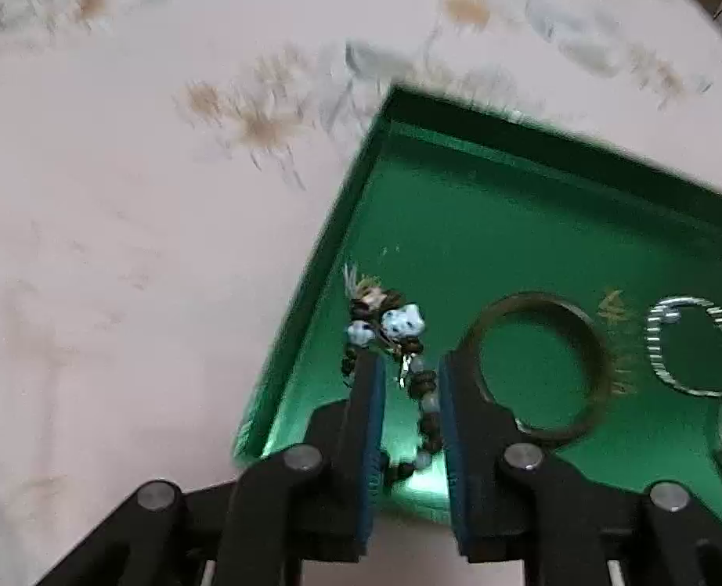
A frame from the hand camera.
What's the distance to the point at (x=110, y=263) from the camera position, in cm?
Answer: 21.8 centimetres
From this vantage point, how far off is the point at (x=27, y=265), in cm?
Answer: 21.0 centimetres
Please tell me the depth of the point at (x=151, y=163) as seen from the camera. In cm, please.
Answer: 25.1 centimetres
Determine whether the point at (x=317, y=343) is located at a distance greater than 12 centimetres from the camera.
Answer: Yep
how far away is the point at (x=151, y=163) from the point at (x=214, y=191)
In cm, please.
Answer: 4.6 centimetres
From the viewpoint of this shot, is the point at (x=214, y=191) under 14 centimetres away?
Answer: Nope
